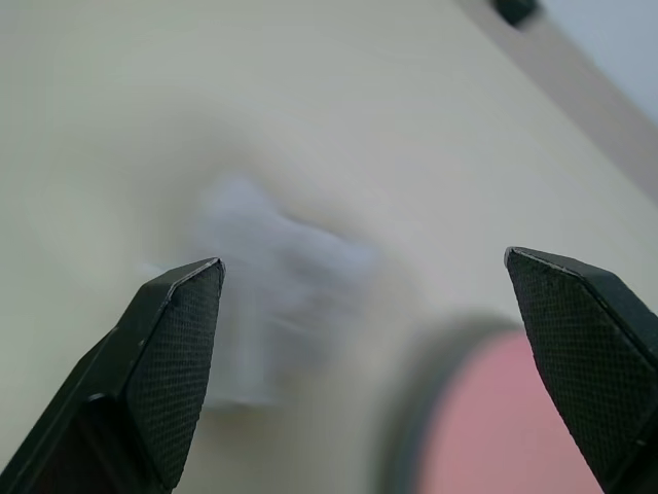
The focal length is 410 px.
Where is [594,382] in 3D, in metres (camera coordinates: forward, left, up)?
(0.068, -0.045, -0.023)

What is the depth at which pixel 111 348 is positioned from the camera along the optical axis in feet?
0.204

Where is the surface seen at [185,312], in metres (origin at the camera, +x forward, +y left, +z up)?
(0.077, 0.026, -0.012)

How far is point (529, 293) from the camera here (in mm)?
91

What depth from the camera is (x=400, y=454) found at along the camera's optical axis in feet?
0.562

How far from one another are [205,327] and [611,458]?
7.7 cm

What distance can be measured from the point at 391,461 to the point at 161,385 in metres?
0.134

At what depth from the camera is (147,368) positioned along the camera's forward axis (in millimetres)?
62

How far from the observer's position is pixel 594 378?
6.8cm

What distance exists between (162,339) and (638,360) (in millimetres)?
73

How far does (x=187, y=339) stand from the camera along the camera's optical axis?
0.253 ft

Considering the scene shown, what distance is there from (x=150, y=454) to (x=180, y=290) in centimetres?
2.7

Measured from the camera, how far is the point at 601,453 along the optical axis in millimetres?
66

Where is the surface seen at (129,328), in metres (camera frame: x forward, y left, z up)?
(0.065, 0.031, -0.013)

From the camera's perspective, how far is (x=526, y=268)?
92 millimetres

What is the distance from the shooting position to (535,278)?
0.290 feet
